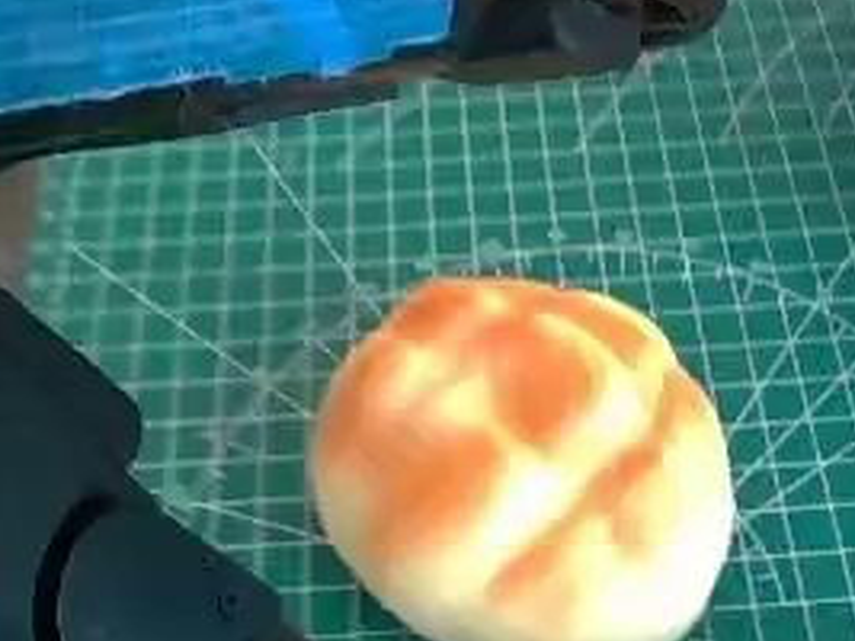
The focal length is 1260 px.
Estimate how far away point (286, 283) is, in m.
0.288
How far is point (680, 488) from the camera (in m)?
0.212
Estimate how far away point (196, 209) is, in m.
0.301
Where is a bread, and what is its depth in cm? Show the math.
Position in the image: (517, 469)
Edge pixels: (316, 441), (735, 515)
Size in the image = sqrt((735 - 316)^2 + (515 - 441)^2) = 425 px
Actual size ≈ 7.5 cm
Distance = focal length * actual size / size in the image = 1260 * 7.5 / 425 = 22.2 cm
